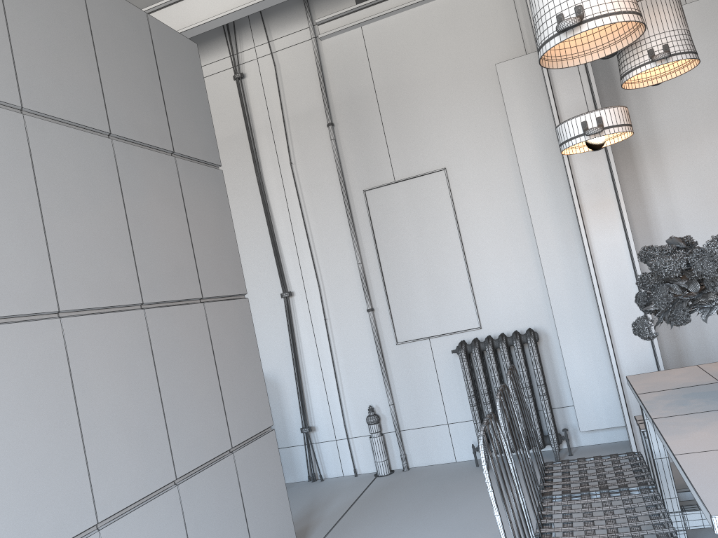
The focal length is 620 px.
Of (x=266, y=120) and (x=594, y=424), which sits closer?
(x=594, y=424)

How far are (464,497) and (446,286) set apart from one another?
1651mm

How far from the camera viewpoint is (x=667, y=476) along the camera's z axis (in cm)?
288

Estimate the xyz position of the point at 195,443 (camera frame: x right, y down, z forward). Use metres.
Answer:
(-0.80, 0.85, 3.03)

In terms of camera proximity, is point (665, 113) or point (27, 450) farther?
point (665, 113)

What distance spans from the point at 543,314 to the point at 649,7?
8.74 feet

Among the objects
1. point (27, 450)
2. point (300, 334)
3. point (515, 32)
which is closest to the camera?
point (27, 450)

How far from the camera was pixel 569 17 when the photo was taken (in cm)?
236

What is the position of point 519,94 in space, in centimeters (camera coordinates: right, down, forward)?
(122, -133, 472)

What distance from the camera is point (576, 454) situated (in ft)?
15.0

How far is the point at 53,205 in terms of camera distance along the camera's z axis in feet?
8.18

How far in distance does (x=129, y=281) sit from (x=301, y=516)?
2.49 metres

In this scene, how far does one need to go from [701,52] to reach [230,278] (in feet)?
11.8

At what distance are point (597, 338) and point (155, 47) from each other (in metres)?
3.55

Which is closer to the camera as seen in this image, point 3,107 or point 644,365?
point 3,107

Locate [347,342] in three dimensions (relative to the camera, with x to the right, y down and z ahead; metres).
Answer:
(-0.10, 0.63, 5.33)

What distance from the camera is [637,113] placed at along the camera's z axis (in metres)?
4.47

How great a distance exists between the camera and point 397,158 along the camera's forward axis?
519 centimetres

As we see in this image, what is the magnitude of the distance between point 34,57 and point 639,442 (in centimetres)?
405

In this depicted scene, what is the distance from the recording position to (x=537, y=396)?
486cm

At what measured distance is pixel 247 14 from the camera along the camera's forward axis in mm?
4961

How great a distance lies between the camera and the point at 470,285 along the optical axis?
16.4 ft

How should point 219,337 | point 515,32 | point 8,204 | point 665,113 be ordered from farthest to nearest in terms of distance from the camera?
point 515,32, point 665,113, point 219,337, point 8,204
